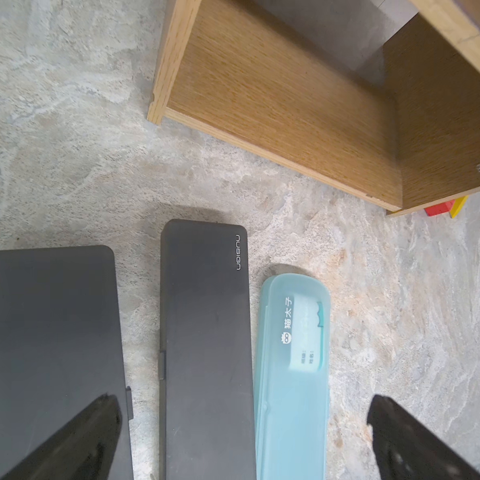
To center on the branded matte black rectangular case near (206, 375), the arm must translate left.
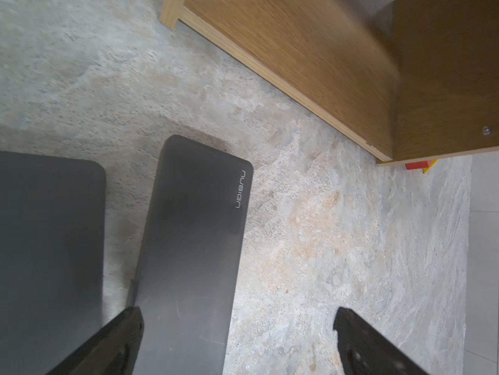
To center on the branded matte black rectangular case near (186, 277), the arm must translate left.
